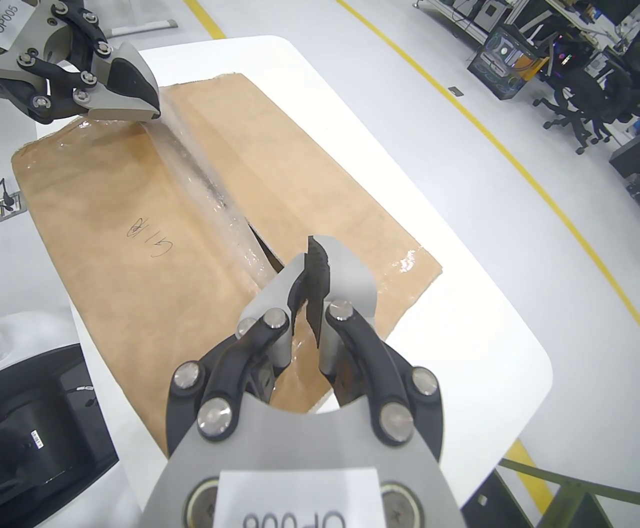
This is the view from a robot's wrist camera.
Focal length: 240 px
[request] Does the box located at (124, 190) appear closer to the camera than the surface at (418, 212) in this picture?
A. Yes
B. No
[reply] A
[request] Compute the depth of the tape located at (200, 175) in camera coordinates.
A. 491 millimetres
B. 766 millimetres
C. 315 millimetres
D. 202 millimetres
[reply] D
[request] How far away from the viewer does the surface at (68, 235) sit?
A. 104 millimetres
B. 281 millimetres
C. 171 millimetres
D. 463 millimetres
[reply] C
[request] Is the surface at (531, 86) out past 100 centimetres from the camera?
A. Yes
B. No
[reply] A
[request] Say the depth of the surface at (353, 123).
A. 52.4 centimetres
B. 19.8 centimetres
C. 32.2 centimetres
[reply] A
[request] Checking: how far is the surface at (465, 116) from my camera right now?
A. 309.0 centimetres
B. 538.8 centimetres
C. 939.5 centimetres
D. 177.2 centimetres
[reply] D
